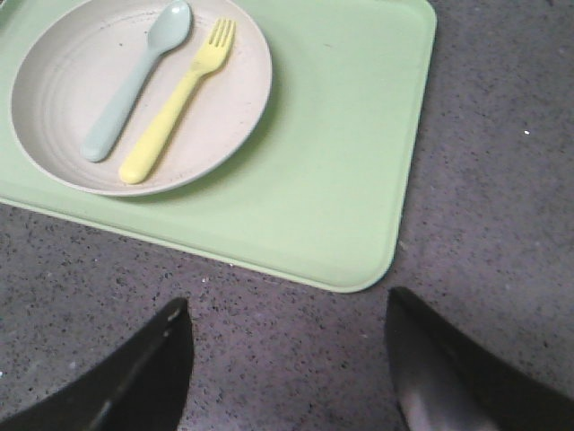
- Tell me how far the end effector's fingertips are from the light-green tray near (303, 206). (Unit: centimetres) Reply in plain English.
- The light-green tray is 19.9 cm away.
- Tell me how far the end effector's fingertips are from the plate near (84, 56). (Unit: centimetres) Reply in plain English.
- The plate near (84, 56) is 34.5 cm away.
- Tell me how far the end effector's fingertips are from the fork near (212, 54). (Unit: centimetres) Reply in plain English.
- The fork is 29.8 cm away.
- Tell me how far the end effector's fingertips are from the spoon. (Unit: centimetres) Reply in plain English.
- The spoon is 32.6 cm away.
